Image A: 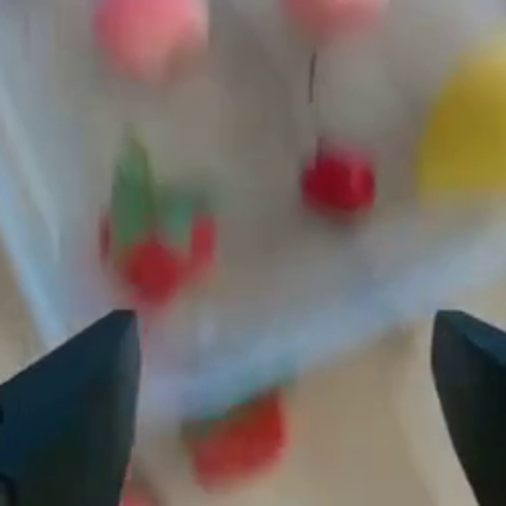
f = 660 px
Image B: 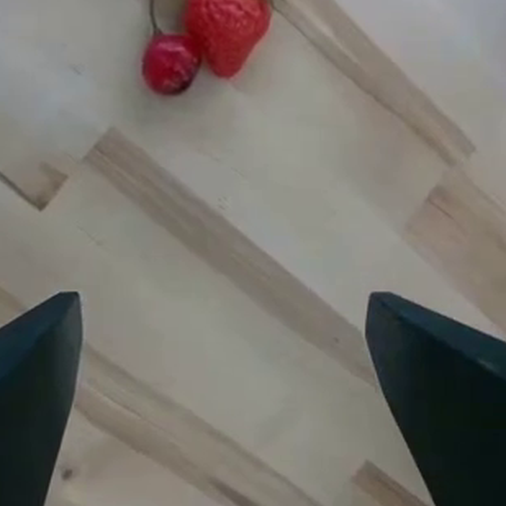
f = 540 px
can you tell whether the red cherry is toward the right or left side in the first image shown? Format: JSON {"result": "right"}
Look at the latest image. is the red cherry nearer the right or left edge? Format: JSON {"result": "left"}
